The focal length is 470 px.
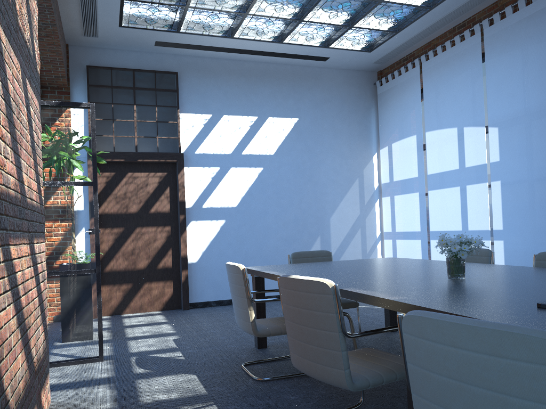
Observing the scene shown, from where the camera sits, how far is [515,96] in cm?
570

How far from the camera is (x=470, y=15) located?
6.45m

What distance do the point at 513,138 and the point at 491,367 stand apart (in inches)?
210

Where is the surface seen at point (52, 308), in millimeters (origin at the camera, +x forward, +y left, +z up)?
(4367, 2038, -789)

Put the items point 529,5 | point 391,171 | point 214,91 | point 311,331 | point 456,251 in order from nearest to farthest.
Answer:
point 311,331
point 456,251
point 529,5
point 214,91
point 391,171

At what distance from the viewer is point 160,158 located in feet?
23.7

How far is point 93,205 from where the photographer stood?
4511 millimetres

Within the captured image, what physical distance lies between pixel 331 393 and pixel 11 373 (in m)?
2.08

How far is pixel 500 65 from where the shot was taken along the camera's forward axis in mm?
5888

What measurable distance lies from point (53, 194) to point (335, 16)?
428 centimetres

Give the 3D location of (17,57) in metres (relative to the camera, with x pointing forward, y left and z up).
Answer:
(2.53, 1.37, 0.89)

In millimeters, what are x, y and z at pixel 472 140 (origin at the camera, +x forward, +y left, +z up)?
(6380, -2697, 1115)

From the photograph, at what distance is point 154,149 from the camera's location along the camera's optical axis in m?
7.23

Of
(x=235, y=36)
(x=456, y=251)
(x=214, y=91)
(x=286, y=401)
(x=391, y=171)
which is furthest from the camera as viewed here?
(x=391, y=171)

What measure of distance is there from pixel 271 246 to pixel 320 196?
4.09 feet

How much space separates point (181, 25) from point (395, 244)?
192 inches

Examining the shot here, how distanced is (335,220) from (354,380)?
598 centimetres

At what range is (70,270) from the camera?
14.5 feet

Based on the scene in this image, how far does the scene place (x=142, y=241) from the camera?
23.7 feet

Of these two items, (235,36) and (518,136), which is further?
(235,36)

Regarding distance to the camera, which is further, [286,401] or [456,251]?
[286,401]

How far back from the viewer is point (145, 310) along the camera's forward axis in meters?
7.22
